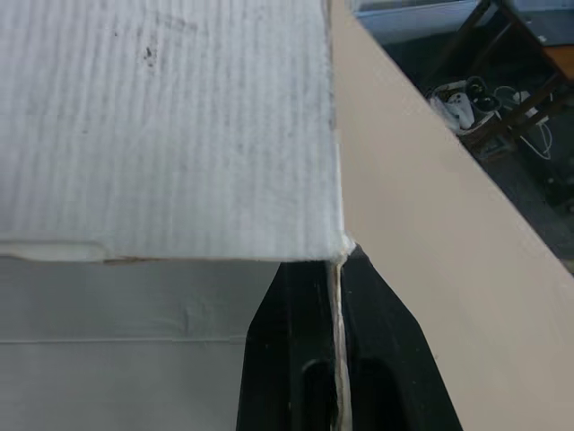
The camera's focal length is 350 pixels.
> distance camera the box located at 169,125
About 5.6 cm.
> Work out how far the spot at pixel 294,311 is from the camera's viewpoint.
It's roughly 6.4 cm from the lens.
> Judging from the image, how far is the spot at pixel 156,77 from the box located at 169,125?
About 0.8 cm.
